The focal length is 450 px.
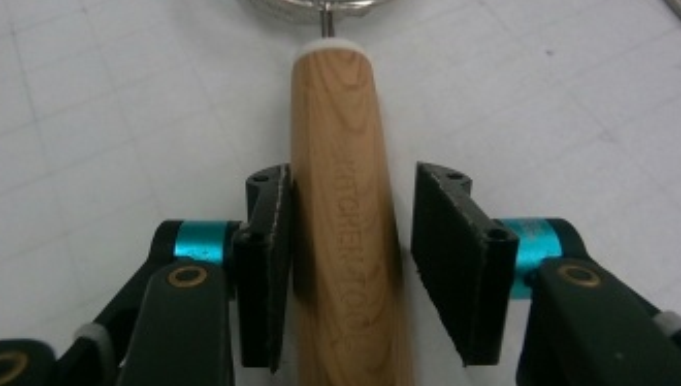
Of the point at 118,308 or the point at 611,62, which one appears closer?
the point at 118,308

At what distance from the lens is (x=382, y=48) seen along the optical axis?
0.461 ft

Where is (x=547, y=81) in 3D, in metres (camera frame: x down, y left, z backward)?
(-0.033, -0.061, -0.137)

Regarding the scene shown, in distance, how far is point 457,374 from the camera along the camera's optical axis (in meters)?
0.100

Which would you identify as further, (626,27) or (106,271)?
(626,27)

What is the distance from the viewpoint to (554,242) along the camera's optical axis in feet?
0.241

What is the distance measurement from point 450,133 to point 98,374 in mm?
104

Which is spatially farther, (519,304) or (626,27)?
(626,27)

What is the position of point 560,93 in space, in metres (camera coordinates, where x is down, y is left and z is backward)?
(-0.029, -0.064, -0.135)

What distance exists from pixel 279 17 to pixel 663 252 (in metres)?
0.125

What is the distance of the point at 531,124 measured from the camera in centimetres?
13.0

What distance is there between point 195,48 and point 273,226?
9.2 cm

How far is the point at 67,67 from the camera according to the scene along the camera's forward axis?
133 millimetres

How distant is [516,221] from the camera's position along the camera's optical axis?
78mm

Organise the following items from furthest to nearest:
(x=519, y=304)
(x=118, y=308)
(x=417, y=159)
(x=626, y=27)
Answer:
(x=626, y=27) → (x=417, y=159) → (x=519, y=304) → (x=118, y=308)

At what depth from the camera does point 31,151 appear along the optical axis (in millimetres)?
120

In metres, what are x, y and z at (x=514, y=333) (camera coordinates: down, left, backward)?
(0.028, -0.035, -0.094)

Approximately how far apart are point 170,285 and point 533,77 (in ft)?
0.398

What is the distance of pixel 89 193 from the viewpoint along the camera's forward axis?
0.115 metres

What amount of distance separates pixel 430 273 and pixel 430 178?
18 mm

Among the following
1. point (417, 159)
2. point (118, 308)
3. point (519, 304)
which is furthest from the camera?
point (417, 159)

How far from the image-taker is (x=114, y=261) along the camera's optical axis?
108 millimetres
